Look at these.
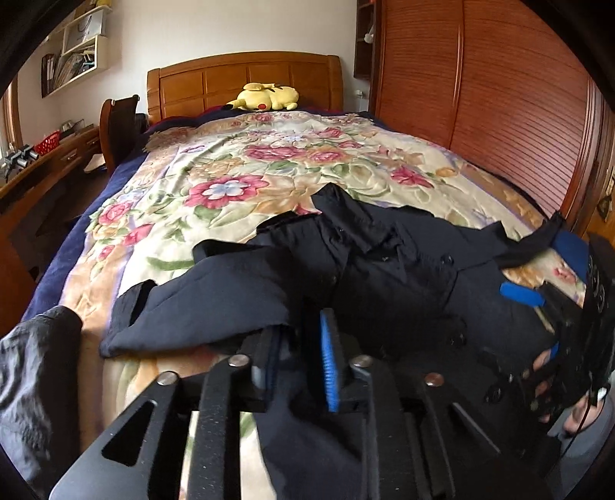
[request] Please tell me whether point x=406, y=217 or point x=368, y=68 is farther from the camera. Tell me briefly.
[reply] Looks like point x=368, y=68.
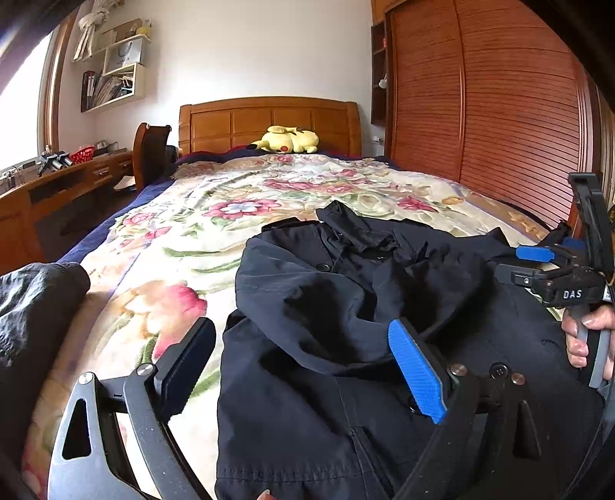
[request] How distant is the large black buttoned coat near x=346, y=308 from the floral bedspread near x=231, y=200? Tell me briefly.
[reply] Straight line: 23.4 inches.
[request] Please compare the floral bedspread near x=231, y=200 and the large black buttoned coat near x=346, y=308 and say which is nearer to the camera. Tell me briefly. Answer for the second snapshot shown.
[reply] The large black buttoned coat is the nearer one.
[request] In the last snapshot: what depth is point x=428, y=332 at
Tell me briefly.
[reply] Somewhere near 7.3 inches.
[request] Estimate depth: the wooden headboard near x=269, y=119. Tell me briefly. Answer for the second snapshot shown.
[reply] Close to 62.3 inches.
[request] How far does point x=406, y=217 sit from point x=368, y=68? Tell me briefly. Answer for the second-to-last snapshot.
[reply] Straight line: 68.5 inches.
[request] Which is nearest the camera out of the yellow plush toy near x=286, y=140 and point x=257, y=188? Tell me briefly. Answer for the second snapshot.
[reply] Going with point x=257, y=188.
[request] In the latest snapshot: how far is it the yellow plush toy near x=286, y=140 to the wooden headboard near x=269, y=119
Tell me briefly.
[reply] approx 12.4 inches
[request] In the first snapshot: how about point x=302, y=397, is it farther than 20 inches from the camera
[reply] Nope
